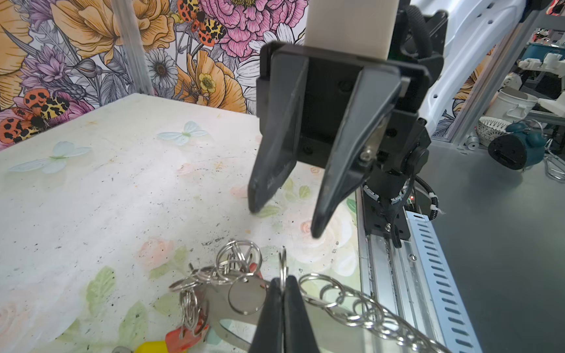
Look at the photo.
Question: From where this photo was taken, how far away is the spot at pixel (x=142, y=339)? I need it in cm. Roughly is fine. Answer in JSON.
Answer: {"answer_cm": 24}

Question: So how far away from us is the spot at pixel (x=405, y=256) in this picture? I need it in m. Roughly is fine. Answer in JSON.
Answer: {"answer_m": 0.34}

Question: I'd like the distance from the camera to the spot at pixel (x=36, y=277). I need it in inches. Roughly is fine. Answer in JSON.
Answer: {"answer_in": 11}

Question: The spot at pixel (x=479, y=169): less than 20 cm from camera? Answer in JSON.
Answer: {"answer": false}

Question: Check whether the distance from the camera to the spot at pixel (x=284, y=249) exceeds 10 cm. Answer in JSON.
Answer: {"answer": true}

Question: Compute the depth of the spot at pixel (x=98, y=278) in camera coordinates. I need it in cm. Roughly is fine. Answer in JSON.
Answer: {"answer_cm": 28}

